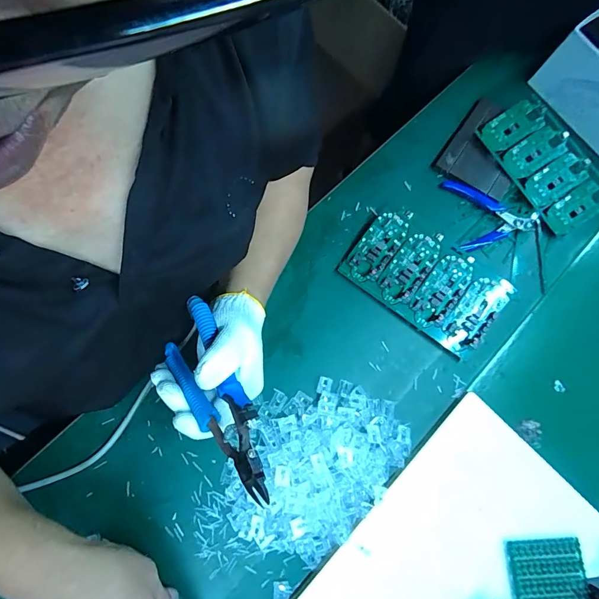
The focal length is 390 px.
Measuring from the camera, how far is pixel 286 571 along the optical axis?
1.326ft

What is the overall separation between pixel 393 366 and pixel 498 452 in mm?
147

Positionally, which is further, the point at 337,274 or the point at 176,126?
the point at 337,274

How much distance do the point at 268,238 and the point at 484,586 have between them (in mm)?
440

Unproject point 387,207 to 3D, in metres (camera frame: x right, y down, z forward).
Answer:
(0.112, -0.120, 0.523)

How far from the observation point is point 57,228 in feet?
0.685

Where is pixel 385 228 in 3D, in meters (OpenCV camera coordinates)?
(0.104, -0.088, 0.500)

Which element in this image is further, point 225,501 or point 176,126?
point 225,501

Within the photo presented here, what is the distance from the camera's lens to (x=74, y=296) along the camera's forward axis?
0.243 meters

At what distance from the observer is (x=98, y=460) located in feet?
1.316

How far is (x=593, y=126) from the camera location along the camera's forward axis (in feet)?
1.842

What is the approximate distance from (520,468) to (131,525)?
17.00 inches

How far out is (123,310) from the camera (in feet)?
0.927

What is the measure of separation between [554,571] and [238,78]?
22.31 inches

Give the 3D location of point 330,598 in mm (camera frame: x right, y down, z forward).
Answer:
(32, 330, 428)

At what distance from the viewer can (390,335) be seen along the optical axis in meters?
0.488

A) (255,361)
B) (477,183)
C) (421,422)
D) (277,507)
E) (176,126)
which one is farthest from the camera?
(477,183)

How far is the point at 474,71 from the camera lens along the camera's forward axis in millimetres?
573

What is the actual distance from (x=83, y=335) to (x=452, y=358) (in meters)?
0.412

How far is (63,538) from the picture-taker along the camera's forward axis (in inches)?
11.92

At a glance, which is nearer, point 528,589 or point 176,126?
point 176,126

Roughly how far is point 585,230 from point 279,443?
0.477 meters

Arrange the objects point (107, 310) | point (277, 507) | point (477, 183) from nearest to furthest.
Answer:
1. point (107, 310)
2. point (277, 507)
3. point (477, 183)
